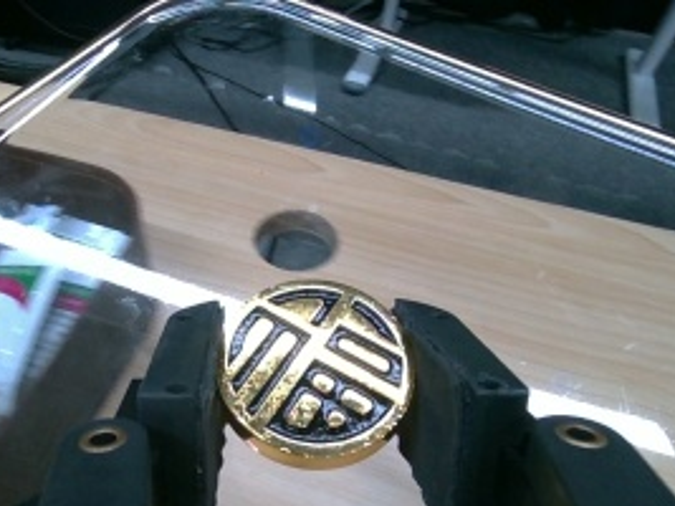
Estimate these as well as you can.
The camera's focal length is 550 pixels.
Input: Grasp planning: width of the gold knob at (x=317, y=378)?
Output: I'd put it at 2.9 cm.
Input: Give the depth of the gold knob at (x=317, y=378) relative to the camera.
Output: The gold knob at (x=317, y=378) sits about 8.6 cm away.
